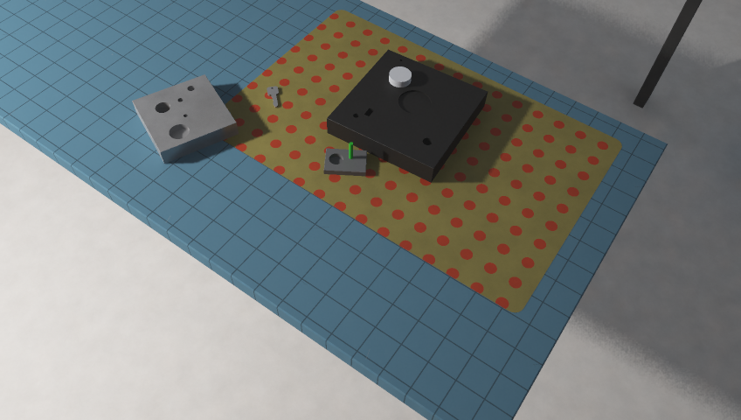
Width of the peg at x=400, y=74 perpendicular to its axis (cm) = 3.7
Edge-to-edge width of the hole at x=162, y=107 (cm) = 2.3
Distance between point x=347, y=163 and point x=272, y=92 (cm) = 20.2
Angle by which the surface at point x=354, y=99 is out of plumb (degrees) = 90
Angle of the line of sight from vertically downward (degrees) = 35
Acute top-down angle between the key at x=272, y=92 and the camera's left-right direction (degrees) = 77
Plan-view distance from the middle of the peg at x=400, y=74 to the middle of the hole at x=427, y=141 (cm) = 14.0
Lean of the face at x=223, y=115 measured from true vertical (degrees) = 90
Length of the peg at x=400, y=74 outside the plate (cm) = 1.2
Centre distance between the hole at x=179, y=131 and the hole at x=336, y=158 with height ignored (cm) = 24.4
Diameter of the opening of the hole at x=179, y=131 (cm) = 3.1
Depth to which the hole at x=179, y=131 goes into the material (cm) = 1.0
